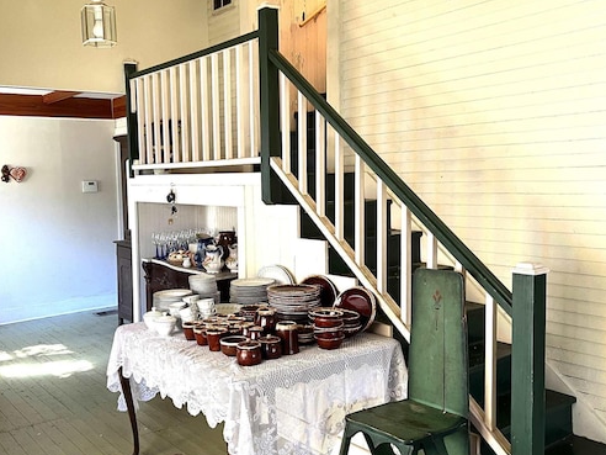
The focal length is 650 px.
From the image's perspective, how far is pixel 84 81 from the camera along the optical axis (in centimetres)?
583

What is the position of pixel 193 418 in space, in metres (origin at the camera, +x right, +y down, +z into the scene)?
(-0.73, 1.27, 4.27)

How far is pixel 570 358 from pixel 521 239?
67 centimetres

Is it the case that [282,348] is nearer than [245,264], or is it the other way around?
[282,348]

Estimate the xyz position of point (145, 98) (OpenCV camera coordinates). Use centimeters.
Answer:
(-122, -100, 498)

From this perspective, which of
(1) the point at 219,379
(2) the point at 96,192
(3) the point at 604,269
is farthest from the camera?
(2) the point at 96,192

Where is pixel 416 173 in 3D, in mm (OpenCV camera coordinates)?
(727, -346, 4164)

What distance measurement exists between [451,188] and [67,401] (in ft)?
10.2

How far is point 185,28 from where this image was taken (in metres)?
6.39

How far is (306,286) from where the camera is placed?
3.44 m

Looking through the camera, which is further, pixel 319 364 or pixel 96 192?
pixel 96 192

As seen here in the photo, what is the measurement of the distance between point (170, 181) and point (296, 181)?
4.73 feet

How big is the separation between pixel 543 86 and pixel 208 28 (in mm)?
3990

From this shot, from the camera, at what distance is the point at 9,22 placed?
17.7 ft

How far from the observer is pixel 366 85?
14.7ft

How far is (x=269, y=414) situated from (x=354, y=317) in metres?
0.72

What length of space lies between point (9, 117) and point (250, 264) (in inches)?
184

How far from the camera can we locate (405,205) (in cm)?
295

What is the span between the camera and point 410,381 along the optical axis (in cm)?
284

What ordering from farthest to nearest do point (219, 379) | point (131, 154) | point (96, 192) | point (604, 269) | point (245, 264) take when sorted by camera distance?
point (96, 192), point (131, 154), point (245, 264), point (604, 269), point (219, 379)

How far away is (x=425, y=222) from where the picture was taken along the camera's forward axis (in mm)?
2857

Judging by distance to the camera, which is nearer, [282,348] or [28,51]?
[282,348]

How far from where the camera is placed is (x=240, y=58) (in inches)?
153
